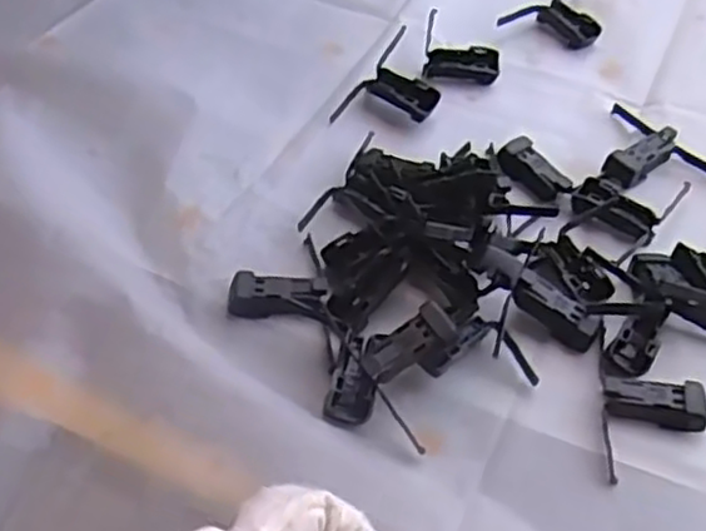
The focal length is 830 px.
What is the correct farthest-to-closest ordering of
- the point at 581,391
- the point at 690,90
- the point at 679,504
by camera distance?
1. the point at 690,90
2. the point at 581,391
3. the point at 679,504

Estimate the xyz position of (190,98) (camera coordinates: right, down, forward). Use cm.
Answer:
(-9.7, -10.0, 49.7)

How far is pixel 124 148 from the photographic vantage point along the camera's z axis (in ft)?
1.57

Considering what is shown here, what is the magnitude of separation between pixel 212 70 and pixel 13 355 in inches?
8.71

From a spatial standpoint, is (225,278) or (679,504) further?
(225,278)

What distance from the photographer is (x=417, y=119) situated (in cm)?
50.5

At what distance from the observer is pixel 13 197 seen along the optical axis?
17.46 inches

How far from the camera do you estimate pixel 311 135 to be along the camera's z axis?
0.49 meters

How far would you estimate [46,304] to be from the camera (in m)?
0.39

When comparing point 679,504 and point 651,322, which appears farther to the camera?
point 651,322

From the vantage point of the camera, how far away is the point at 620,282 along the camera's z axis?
1.393ft

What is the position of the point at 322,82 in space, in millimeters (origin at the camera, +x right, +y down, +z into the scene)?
(-19, -116, 523)

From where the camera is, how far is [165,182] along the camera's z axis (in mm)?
459

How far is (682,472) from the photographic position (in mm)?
365

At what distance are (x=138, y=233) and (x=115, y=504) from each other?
152 mm

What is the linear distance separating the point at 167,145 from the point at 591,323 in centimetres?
25.2

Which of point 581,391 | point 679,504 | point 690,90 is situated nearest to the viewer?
point 679,504

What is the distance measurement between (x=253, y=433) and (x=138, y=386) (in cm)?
5.9

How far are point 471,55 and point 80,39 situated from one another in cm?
24.8

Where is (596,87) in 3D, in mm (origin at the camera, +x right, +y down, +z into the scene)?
(158, -116, 535)

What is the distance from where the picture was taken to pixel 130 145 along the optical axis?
47.9 centimetres

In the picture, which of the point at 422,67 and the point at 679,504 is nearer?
the point at 679,504

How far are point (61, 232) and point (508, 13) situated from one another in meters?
0.33
